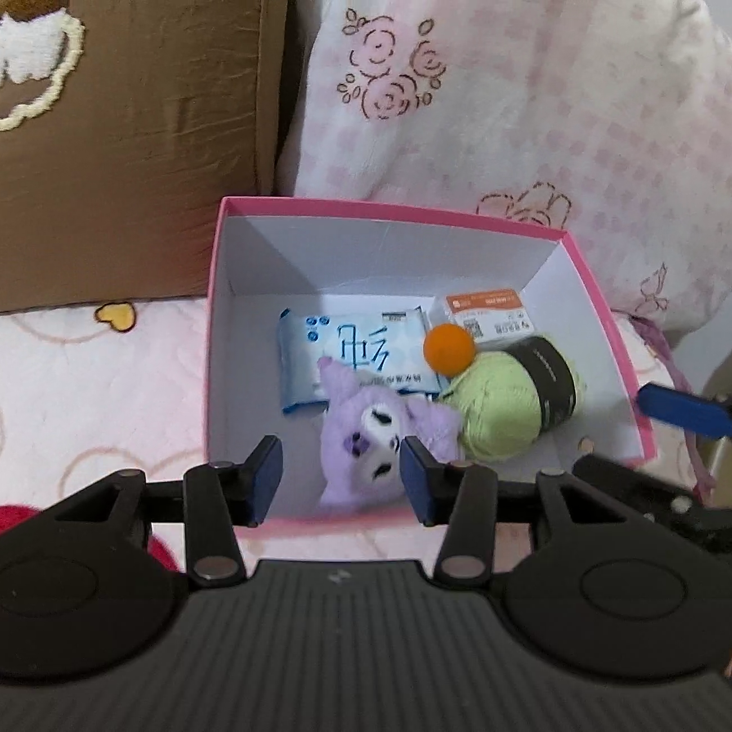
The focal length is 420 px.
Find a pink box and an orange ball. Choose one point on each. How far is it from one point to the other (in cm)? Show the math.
Pink box: at (608, 332), depth ≈ 27.5 cm
Orange ball: at (448, 349), depth ≈ 29.6 cm
Difference in the image plane ≈ 13.0 cm
Depth difference = 29.6 - 27.5 = 2.1 cm
Straight-line distance = √(difference in the image plane² + depth difference²) = √(13.0² + 2.1²) = 13.2 cm
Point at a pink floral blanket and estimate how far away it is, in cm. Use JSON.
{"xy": [530, 112], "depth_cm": 24.5}
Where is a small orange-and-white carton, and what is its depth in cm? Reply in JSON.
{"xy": [493, 315], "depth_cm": 34.8}
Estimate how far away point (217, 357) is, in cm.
24.1
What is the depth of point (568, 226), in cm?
32.5
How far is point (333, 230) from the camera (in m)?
0.297
